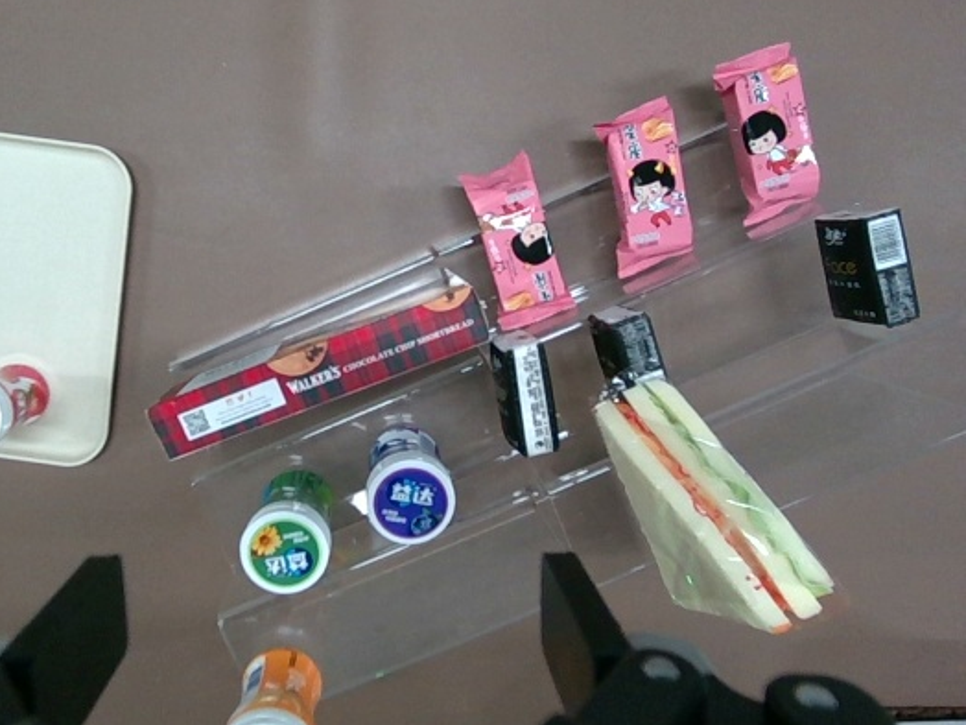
Prompt: tcp to the sandwich at (734, 559) along the approach axis, how far
Answer in a sentence.
Response: I'd say 20.1 cm.

Prompt: Does the end effector have to travel left to line up with the sandwich at (734, 559)?
Response: no

Prompt: In the gripper's own coordinates, how far up or down is the sandwich at (734, 559) from its approach axis? Answer in a sentence.
Response: You need 9.9 cm down.

